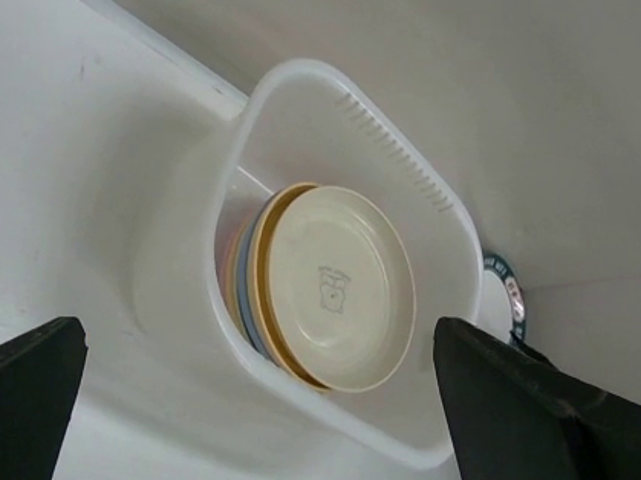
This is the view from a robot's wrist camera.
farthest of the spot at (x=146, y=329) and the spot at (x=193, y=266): The spot at (x=146, y=329).
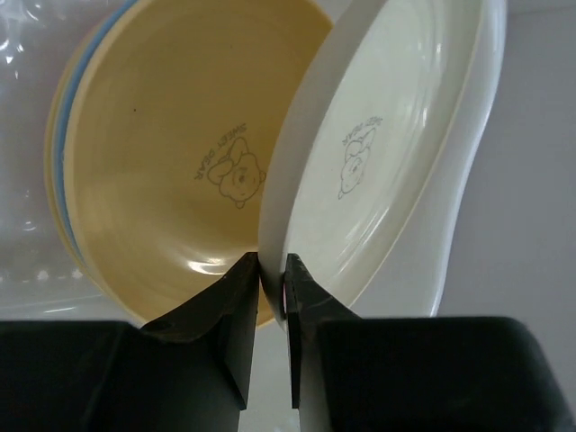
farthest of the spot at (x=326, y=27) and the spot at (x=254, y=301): The spot at (x=326, y=27).
